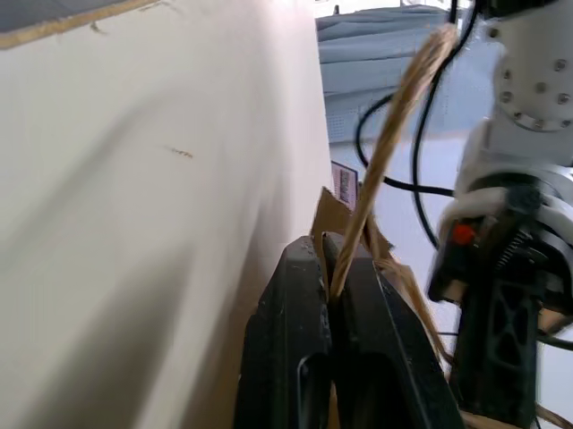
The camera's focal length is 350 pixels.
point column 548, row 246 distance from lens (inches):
6
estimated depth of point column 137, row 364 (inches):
3
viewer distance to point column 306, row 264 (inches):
3
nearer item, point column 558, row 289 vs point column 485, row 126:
point column 558, row 289
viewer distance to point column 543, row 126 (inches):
7
